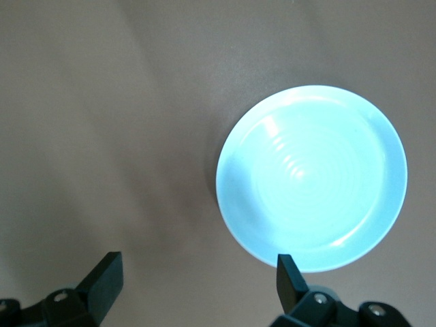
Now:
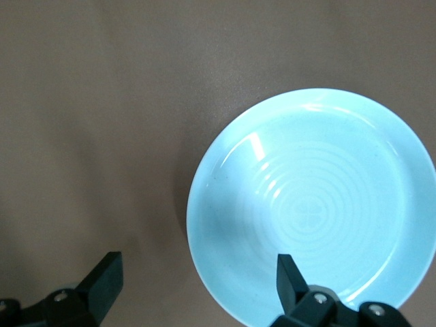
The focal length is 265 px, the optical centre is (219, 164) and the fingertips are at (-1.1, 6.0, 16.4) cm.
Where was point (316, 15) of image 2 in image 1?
[299, 26]
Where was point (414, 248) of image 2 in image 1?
[389, 199]
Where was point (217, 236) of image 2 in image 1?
[239, 200]
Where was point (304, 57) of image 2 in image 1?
[294, 61]
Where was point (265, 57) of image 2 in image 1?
[263, 65]
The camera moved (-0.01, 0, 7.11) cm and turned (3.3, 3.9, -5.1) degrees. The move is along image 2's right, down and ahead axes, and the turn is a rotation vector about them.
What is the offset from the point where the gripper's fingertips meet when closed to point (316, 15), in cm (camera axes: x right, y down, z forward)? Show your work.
Match in image 1: (299, 26)
Lens distortion: small
Corrected for the turn = (299, 26) rotated by (-3.3, -3.9, 5.1) degrees = (289, 54)
Disparity in y = 54 - 15 = 39 px
Pixels from centre = 54 - 164 = -110 px
Depth = (focal length * move down - pixels from centre * move ahead) / disparity = (265 * 0 - (-110) * 7.11) / 39 = (0 - (-782.1)) / 39 = 782.1 / 39 = 20.1 cm
Right of the camera ~ 7.4 cm
Down from the camera ~ -11.5 cm
From the fingertips = (right, down, depth) - fingertips = (7.4, -11.5, 20.1) - (-1.1, 6.0, 16.4) = (8.5, -17.5, 3.7) cm
Is that point where the fingertips would close? no
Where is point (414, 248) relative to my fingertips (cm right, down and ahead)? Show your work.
Match in image 1: (389, 199)
Lens distortion: small
Corrected for the turn = (389, 199) rotated by (-3.3, -3.9, 5.1) degrees = (362, 227)
Disparity in x = 362 - 414 = -52 px
Pixels from centre = 362 - 219 = 143 px
Depth = (focal length * move right - pixels from centre * move ahead) / disparity = (265 * (-0.01) - 143 * 7.11) / (-52) = (-2.65 - 1016.73) / (-52) = -1019.38 / (-52) = 19.6 cm
Right of the camera ~ 14.6 cm
Down from the camera ~ 6.3 cm
From the fingertips = (right, down, depth) - fingertips = (14.6, 6.3, 19.6) - (-1.1, 6.0, 16.4) = (15.7, 0.3, 3.2) cm
Is that point where the fingertips would close? no
